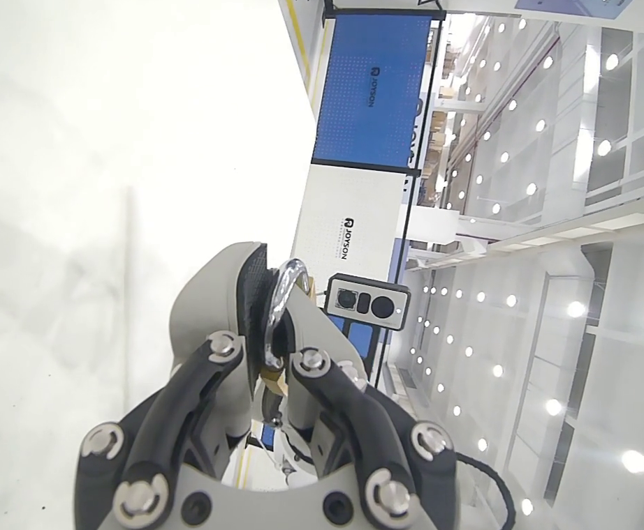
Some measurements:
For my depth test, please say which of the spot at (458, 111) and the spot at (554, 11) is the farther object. The spot at (458, 111) is deeper.
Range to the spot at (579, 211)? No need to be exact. Close to 4.5 meters.
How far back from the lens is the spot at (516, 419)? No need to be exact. Depth: 4.9 meters.
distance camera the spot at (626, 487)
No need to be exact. Roughly 3.4 meters.
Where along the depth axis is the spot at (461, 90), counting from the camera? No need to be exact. It's 6.6 meters away.
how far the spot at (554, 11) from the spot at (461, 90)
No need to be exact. Looks like 3.9 meters.
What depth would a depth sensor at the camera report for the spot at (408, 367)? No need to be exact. That's 7.2 meters.
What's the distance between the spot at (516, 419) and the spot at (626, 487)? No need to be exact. It's about 1.6 meters.
